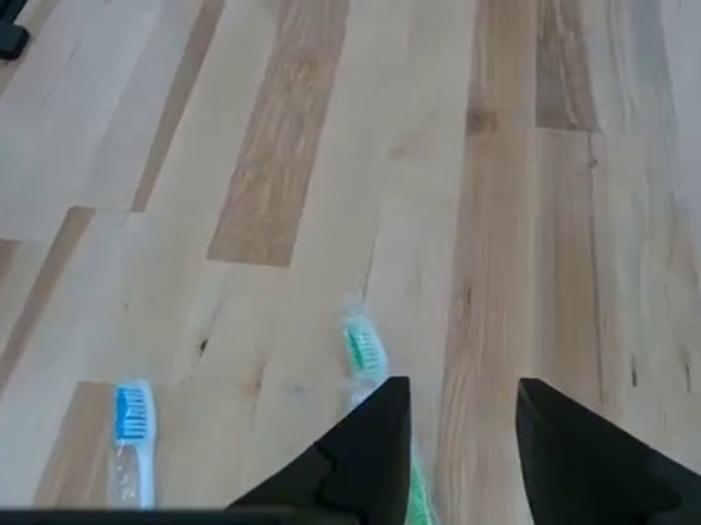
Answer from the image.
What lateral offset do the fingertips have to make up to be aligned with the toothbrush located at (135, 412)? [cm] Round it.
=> 14 to the left
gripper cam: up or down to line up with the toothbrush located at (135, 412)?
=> down
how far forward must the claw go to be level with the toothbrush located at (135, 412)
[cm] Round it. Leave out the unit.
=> 12
